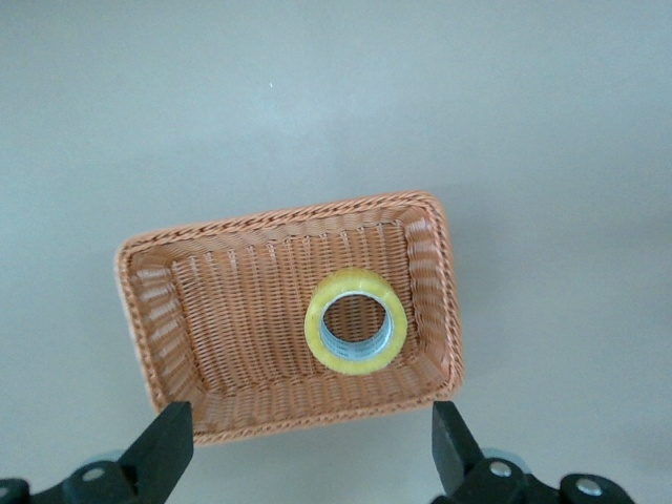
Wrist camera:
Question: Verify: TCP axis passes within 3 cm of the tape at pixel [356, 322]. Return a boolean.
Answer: False

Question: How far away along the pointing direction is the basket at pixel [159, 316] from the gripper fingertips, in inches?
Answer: Approximately 10.9 in.

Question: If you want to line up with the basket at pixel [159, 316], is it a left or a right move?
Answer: Left.

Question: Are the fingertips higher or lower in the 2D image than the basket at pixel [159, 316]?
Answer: Lower.

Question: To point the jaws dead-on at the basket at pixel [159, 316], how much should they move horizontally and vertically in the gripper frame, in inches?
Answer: Left by 7.4 in; down by 1.1 in.

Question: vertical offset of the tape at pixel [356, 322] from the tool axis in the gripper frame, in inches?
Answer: Down by 1.8 in.

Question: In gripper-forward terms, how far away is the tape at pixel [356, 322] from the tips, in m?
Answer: Approximately 0.326 m.

